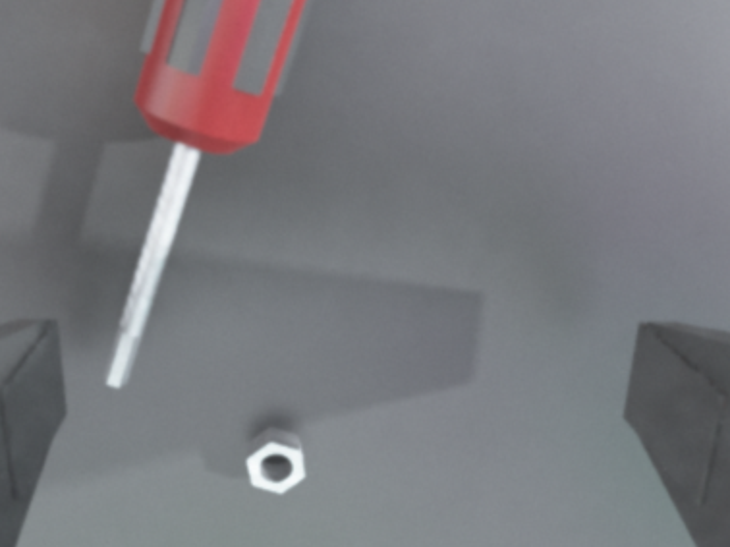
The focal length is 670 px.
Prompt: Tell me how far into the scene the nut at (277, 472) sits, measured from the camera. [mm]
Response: The camera is 126 millimeters from the nut at (277, 472).

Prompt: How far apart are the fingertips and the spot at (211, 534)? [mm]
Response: approx 52 millimeters

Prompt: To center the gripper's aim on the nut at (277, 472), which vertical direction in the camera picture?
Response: The answer is down.

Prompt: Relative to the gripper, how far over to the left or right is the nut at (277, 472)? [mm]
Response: Approximately 11 millimeters left.

